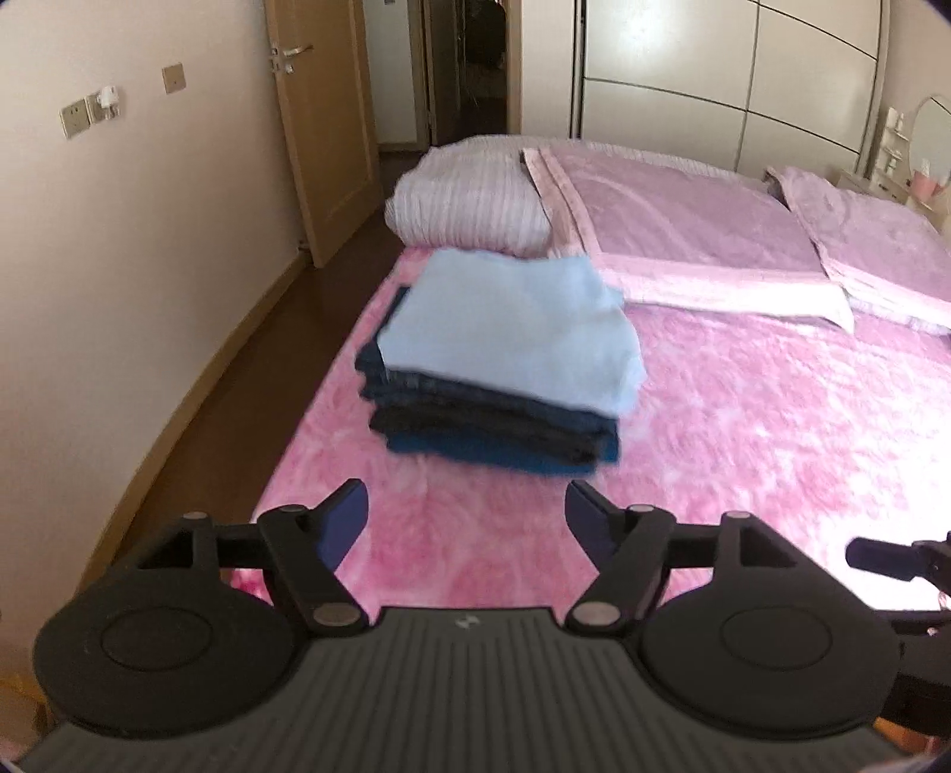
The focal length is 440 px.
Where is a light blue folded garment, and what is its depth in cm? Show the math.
Pixel: (512, 324)
Edge pixels: (407, 295), (639, 345)
Size in pixels = sqrt((639 - 407)^2 + (345 - 295)^2) = 237 px
Real size: about 27.2 cm
Depth = focal length * real size / size in pixels = 440 * 27.2 / 237 = 50.5 cm
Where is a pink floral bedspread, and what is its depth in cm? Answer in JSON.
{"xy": [743, 429], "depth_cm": 60.3}
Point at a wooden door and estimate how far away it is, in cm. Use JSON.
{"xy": [321, 119], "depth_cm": 169.3}
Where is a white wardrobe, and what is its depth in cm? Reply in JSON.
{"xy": [714, 72], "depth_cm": 157.0}
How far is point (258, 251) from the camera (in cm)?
162.9
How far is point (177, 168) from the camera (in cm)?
108.1
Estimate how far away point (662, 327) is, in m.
0.786
